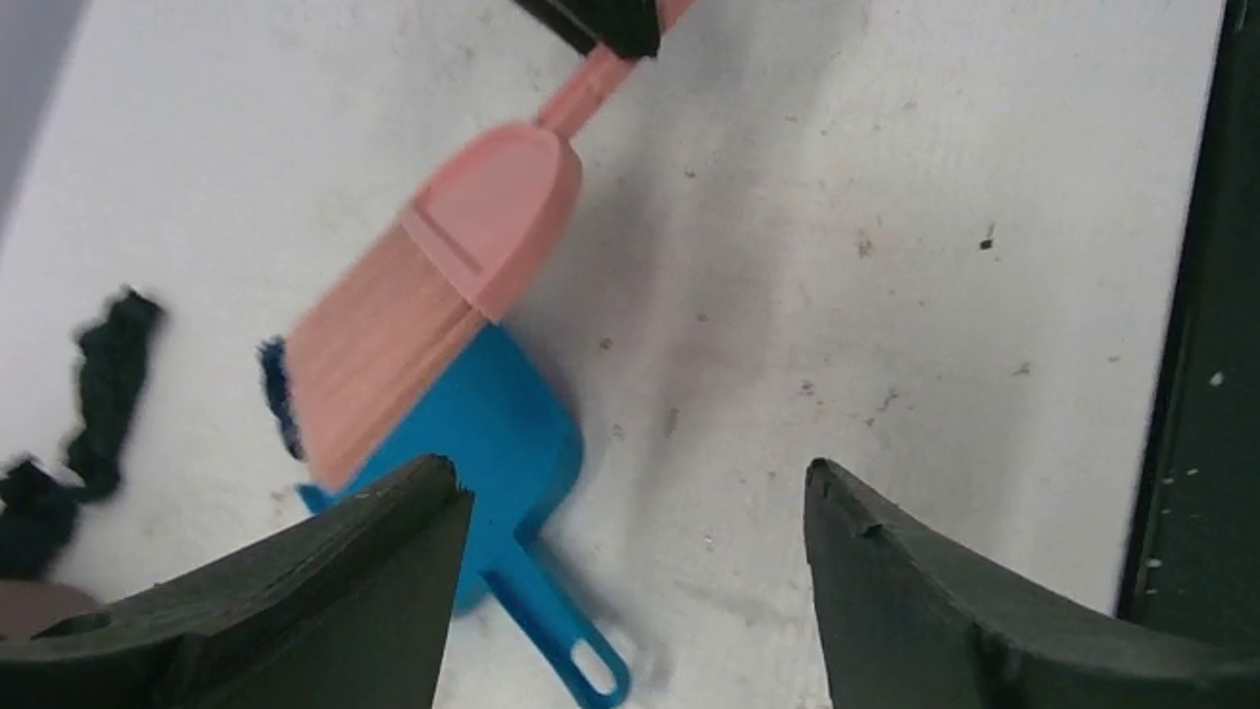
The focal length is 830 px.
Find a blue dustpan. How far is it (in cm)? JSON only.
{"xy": [488, 421], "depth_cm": 34.2}
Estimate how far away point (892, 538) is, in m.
0.102
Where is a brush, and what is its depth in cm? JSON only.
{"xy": [436, 281], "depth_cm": 23.4}
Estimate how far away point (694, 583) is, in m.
0.302
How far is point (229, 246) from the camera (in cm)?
46.3
